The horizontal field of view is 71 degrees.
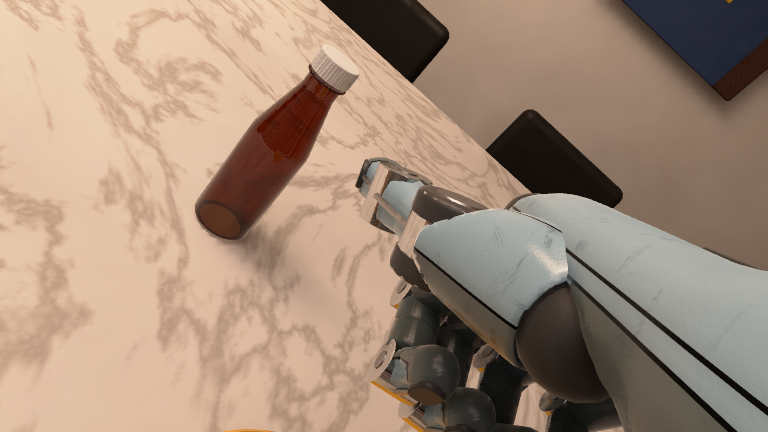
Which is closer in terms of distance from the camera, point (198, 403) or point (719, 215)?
point (198, 403)

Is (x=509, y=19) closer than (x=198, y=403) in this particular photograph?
No

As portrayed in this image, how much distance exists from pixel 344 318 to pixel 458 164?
662 millimetres

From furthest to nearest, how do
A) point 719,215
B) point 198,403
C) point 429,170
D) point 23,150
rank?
point 719,215, point 429,170, point 23,150, point 198,403

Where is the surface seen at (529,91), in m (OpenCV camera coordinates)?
(0.498, -0.426, 1.846)

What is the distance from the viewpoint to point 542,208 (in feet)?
0.435

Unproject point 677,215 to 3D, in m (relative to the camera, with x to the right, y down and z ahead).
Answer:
(1.028, -0.002, 1.888)

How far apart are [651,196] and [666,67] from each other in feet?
1.435

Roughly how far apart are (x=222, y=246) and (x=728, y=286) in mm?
420

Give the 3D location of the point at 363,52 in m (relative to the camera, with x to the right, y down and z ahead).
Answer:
(-0.047, -0.371, 1.223)

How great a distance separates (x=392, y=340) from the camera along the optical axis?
0.176 metres

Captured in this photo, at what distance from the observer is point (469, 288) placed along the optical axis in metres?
0.117

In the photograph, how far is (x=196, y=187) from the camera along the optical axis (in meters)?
0.483

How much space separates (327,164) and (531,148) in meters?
1.037

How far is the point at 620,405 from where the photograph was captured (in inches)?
3.11

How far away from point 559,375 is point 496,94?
1865mm

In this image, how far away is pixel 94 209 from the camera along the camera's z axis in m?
0.388

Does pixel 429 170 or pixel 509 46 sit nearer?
pixel 429 170

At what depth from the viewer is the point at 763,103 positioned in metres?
1.706

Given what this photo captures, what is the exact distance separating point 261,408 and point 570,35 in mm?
1712

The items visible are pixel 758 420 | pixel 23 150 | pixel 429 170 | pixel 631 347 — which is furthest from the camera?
pixel 429 170

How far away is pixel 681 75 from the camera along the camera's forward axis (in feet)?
5.668

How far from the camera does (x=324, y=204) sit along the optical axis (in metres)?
0.615
